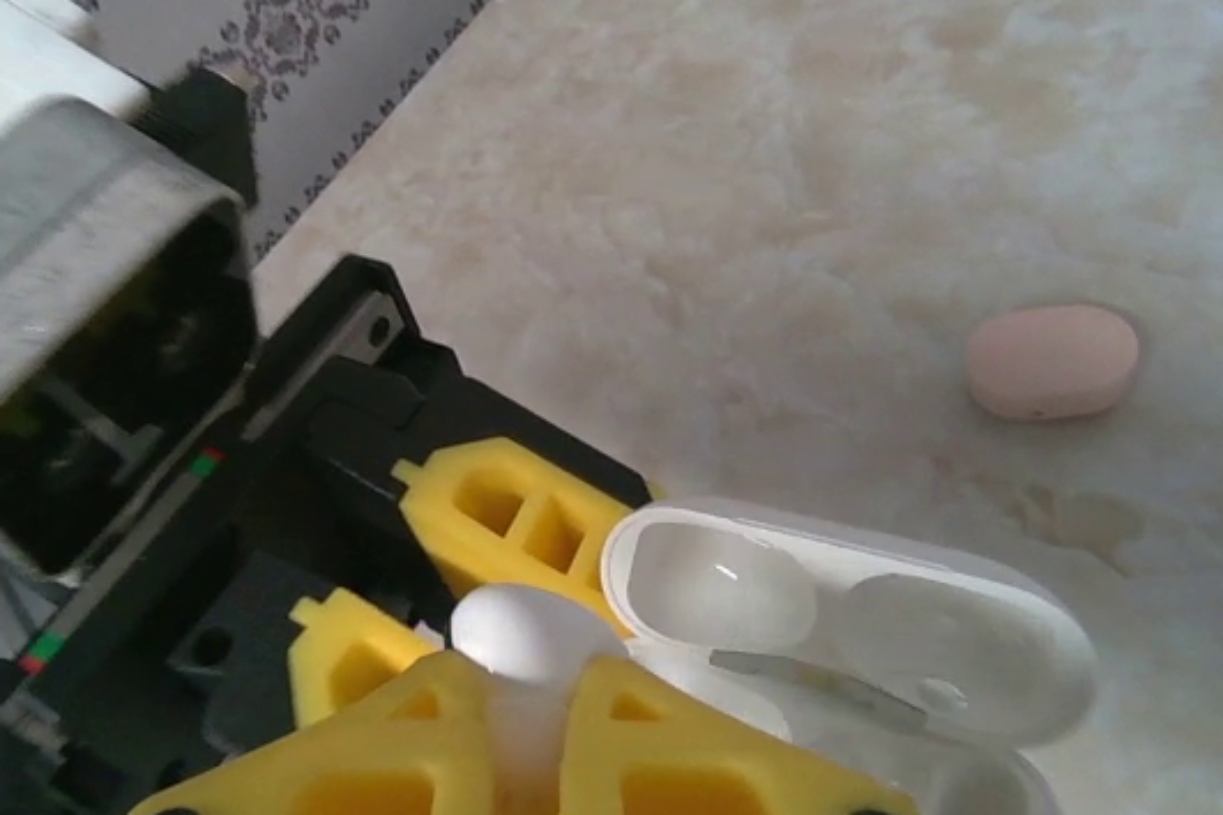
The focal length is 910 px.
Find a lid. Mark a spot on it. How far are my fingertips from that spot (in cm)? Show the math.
Where the fingertips would meet: at (531, 713), depth ≈ 9.3 cm
Lid: at (922, 625), depth ≈ 11.1 cm
Ahead = object depth - fingertip depth = 11.1 - 9.3 = 1.8 cm
Right of the fingertips ≈ 4.8 cm
Down from the fingertips ≈ -0.4 cm
Total distance = sqrt(ahead^2 + right^2 + down^2) = sqrt(1.8^2 + 4.8^2 + (-0.4)^2) = 5.1 cm
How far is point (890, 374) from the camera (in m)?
0.40
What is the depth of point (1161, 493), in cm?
32.7
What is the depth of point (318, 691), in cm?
12.2
